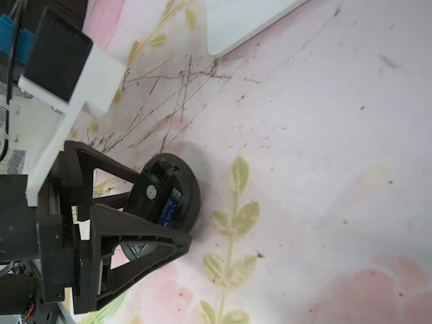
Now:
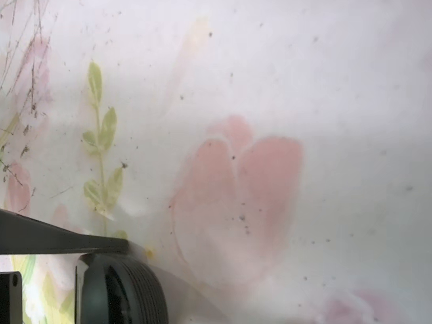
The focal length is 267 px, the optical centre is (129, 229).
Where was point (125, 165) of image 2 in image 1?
[260, 255]
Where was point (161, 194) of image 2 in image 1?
[301, 295]
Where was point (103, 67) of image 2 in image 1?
[253, 165]
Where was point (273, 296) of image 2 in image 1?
out of view
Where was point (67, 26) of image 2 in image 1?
[217, 118]
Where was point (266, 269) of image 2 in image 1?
out of view
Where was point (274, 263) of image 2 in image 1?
out of view
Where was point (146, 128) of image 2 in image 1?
[294, 233]
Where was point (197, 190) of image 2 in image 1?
[348, 308]
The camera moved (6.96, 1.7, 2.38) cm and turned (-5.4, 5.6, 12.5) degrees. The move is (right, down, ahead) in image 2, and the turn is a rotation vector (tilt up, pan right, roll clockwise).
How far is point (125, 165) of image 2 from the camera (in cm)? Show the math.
Same point in image 1: (260, 255)
Lens distortion: small, but non-square pixels can throw off triangulation
Depth by eye: about 15.4 cm
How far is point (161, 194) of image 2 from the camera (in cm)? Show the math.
Same point in image 1: (301, 295)
Lens distortion: small
With the camera's turn undone = (301, 295) rotated by (5.4, -5.6, -12.5) degrees = (271, 233)
Parallax in x = 271 - 161 = 110 px
Pixels from centre = 271 - 129 = 142 px
Depth = (focal length * move right - pixels from centre * move ahead) / parallax = (267 * 6.96 - 142 * 2.38) / 110 = (1858.32 - 337.96) / 110 = 1520.36 / 110 = 13.8 cm
